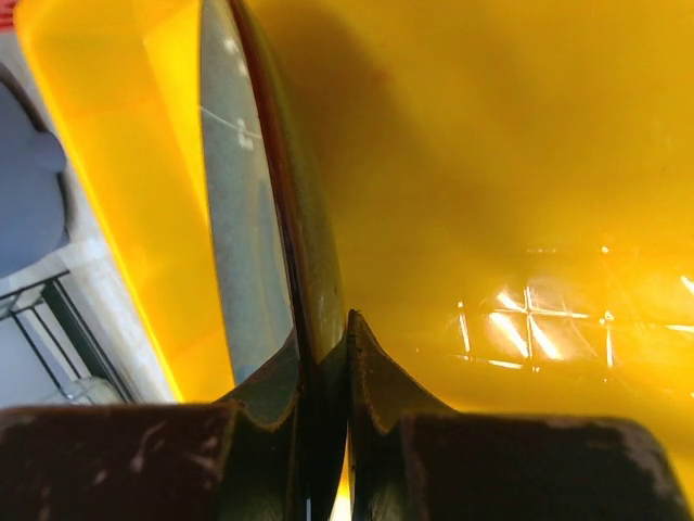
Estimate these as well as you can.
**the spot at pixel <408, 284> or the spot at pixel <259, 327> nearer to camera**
The spot at pixel <408, 284>

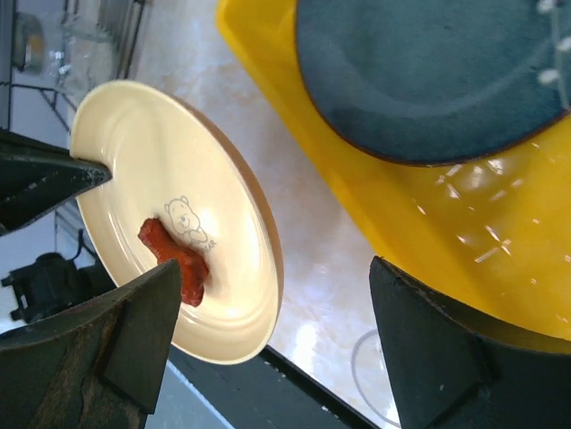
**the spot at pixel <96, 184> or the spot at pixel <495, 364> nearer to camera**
The spot at pixel <495, 364>

